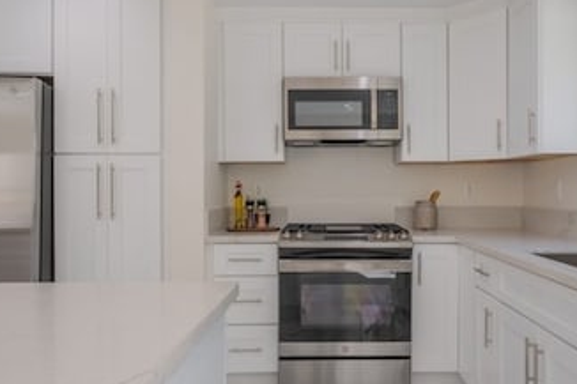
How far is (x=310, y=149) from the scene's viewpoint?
364cm

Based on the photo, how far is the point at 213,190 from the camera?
3289 mm

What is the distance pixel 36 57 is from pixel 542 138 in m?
2.73

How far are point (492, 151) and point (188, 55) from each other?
6.03 ft

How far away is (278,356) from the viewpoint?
300cm

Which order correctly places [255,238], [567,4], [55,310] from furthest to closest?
[255,238] → [567,4] → [55,310]

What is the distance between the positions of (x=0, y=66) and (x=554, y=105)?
9.67ft

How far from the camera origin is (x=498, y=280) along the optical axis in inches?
92.0

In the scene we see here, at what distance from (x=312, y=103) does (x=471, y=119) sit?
973 mm

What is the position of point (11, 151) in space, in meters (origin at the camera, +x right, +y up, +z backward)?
(-1.39, 0.20, -2.89)

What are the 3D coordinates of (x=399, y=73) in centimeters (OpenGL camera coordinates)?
(70, 74, -331)

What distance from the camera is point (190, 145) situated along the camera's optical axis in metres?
3.07

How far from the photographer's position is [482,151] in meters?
3.13

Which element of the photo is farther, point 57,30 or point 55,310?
point 57,30

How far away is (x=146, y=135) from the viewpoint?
309 centimetres

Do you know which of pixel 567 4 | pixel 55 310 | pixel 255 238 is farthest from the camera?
pixel 255 238

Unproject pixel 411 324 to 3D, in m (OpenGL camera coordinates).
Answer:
(0.70, -0.74, -2.95)

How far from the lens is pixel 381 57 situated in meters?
3.32

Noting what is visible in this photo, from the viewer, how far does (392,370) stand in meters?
2.92

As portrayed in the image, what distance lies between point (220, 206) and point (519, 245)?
183 cm

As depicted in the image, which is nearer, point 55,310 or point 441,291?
point 55,310

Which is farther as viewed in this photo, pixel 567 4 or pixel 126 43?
pixel 126 43

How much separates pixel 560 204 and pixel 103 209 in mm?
2560
